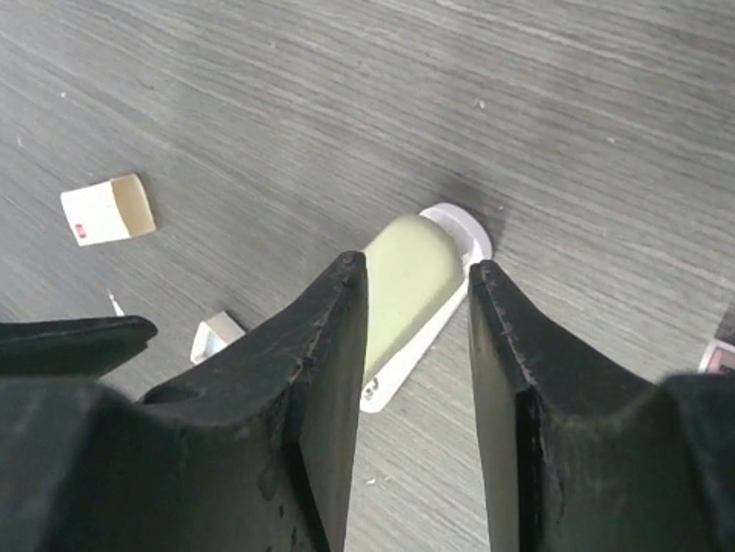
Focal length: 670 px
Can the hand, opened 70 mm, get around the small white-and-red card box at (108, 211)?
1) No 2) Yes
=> 2
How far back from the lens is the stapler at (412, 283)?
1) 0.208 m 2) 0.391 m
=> 1
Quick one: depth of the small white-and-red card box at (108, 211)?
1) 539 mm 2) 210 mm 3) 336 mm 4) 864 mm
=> 3
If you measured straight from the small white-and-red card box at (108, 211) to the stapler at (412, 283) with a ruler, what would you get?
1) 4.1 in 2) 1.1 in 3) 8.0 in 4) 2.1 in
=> 3
